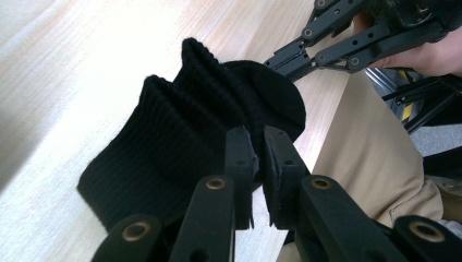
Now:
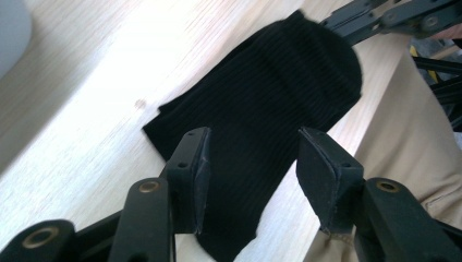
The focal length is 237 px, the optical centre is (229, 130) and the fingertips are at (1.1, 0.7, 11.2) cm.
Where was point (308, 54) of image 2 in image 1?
[254, 92]
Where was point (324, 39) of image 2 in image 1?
[266, 78]
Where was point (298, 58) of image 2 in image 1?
[246, 96]
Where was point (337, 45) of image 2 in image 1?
[279, 82]
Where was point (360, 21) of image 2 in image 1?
[297, 61]
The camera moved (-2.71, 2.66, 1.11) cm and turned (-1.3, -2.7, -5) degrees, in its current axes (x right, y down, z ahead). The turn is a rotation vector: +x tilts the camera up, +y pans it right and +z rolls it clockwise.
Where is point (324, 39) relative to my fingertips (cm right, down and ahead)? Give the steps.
In image 1: (266, 78)
Lens distortion: small
With the camera's turn undone = (266, 78) rotated by (1.3, 2.7, 5) degrees = (282, 76)
Shift in x = 282 − 324 = -42 px
Pixels from centre = 282 − 229 = 53 px
Depth = (focal length × move right − pixels from centre × move ahead) ÷ shift = (237 × (-2.71) − 53 × 1.11) ÷ (-42) = (-642.27 − 58.83) ÷ (-42) = -701.1 ÷ (-42) = 16.7 cm
Right of the camera = (x − centre x) × depth ÷ focal length = (324 − 229) × 16.7 ÷ 237 = 6.7 cm
Down from the camera = (y − centre y) × depth ÷ focal length = (39 − 130) × 16.7 ÷ 237 = -6.4 cm
From the fingertips = (right, down, depth) − fingertips = (6.7, -6.4, 16.7) − (1.1, 0.7, 11.2) = (5.6, -7.1, 5.5) cm
Between the fingers? no
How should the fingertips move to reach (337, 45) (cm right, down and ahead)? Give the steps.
In image 1: (279, 82)
Lens distortion: small
With the camera's turn undone = (279, 82) rotated by (1.3, 2.7, 5) degrees = (295, 81)
Shift in x = 295 − 337 = -42 px
Pixels from centre = 295 − 229 = 66 px
Depth = (focal length × move right − pixels from centre × move ahead) ÷ shift = (237 × (-2.71) − 66 × 1.11) ÷ (-42) = (-642.27 − 73.26) ÷ (-42) = -715.53 ÷ (-42) = 17.0 cm
Right of the camera = (x − centre x) × depth ÷ focal length = (337 − 229) × 17.0 ÷ 237 = 7.7 cm
Down from the camera = (y − centre y) × depth ÷ focal length = (45 − 130) × 17.0 ÷ 237 = -6.1 cm
From the fingertips = (right, down, depth) − fingertips = (7.7, -6.1, 17.0) − (1.1, 0.7, 11.2) = (6.6, -6.8, 5.8) cm
Between the fingers? no
